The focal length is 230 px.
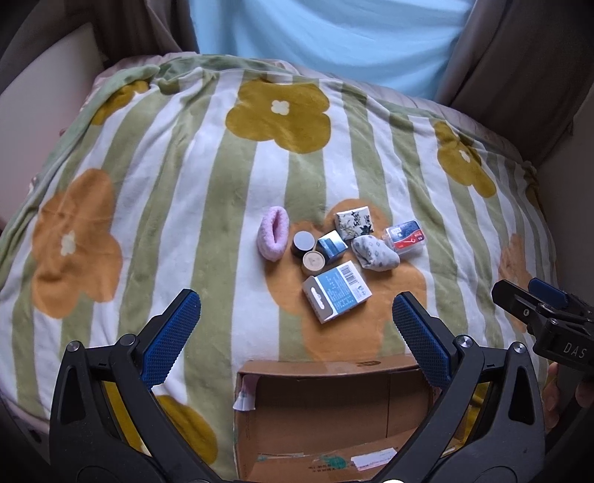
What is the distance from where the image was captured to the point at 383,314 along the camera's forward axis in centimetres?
35.5

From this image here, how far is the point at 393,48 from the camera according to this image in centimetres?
63.7

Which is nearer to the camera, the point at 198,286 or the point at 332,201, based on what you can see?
the point at 198,286

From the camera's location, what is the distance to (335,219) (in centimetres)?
41.7

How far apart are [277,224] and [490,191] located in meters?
0.679

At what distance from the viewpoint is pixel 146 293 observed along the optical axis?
1.056ft

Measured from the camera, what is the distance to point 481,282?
15.45 inches

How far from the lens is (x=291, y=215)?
414mm

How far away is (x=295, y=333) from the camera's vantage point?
331 millimetres

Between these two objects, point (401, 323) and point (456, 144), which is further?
point (456, 144)

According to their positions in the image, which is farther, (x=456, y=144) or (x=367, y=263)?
(x=456, y=144)

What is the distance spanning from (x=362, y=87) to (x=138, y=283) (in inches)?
35.44

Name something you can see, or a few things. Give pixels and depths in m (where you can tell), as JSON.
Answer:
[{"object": "cardboard box", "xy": [330, 372]}, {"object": "striped blanket", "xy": [178, 178], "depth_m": 0.399}]

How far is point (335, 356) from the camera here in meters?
0.317

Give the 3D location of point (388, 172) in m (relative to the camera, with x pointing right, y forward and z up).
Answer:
(0.215, 0.499, 0.134)

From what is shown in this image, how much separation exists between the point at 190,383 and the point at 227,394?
0.201 feet

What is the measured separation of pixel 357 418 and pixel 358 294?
22.1 centimetres

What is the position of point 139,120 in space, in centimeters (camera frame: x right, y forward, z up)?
(-35.3, 37.6, 24.3)
